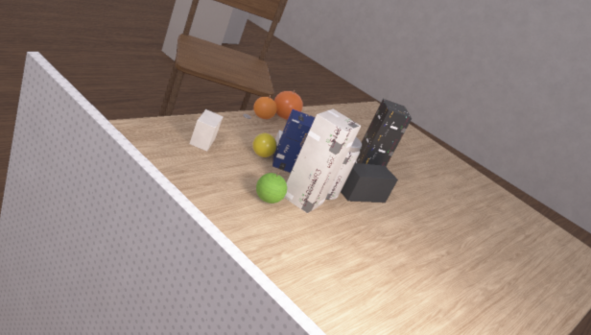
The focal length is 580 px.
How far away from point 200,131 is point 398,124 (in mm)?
467

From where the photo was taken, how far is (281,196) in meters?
1.187

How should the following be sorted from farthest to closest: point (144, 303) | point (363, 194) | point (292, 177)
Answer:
point (363, 194)
point (292, 177)
point (144, 303)

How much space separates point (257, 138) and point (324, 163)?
229 mm

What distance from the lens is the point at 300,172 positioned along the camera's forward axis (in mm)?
1216

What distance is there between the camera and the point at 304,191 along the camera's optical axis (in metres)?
1.222

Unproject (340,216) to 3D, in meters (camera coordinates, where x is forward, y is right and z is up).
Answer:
(1.276, 0.098, -0.107)

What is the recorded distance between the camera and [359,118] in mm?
1852

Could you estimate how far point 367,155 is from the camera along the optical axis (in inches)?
55.99

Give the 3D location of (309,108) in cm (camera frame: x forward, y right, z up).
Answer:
(175.7, 4.2, 17.5)

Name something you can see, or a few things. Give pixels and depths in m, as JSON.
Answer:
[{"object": "ball", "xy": [264, 145], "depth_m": 1.339}, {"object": "box", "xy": [368, 183], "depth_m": 1.345}]

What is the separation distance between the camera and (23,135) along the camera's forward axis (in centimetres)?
109.5

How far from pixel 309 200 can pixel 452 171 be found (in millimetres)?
709

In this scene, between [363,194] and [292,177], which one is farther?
[363,194]

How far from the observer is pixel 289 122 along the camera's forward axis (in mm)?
1328

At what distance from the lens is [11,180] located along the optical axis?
115.4 centimetres

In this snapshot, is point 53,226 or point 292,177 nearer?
point 53,226

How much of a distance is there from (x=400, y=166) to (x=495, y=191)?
339mm
